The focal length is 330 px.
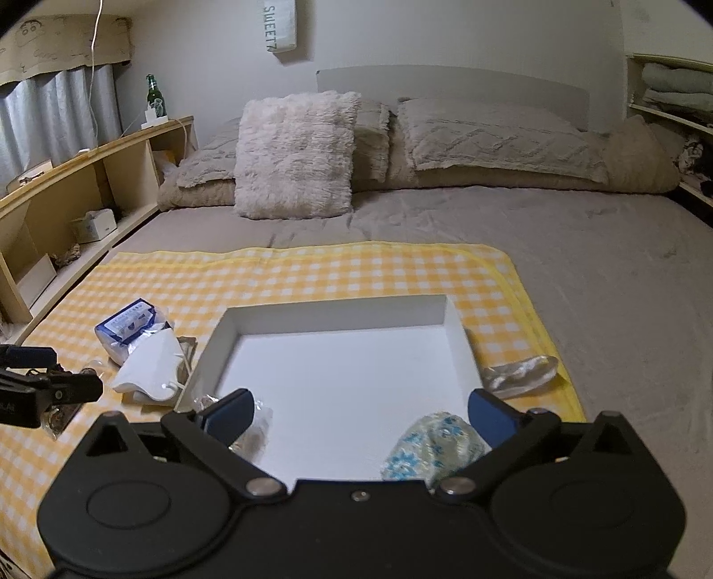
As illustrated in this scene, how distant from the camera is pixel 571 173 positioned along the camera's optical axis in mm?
861

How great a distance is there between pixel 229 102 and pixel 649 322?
5.053 ft

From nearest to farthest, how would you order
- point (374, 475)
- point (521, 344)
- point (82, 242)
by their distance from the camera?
point (374, 475)
point (521, 344)
point (82, 242)

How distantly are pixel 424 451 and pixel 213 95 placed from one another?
1.475m

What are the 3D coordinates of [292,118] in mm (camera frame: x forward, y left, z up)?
(773, 191, 516)

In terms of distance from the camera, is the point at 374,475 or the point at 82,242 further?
the point at 82,242

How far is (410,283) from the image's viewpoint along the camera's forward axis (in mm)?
560

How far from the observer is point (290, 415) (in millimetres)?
359

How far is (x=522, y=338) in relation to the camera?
1.411ft

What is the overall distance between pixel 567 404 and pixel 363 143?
2.886 feet

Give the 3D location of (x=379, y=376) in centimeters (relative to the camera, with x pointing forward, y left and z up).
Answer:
(39.8, -1.9, -8.0)

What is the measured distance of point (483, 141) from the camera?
2.870 ft

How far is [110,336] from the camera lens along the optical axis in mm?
398

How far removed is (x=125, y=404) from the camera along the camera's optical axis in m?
0.366

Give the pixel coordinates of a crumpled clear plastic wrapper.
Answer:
(522,374)

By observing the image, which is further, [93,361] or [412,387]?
[93,361]

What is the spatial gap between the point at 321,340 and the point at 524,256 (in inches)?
17.07

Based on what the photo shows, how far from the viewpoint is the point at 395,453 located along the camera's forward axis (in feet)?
0.937
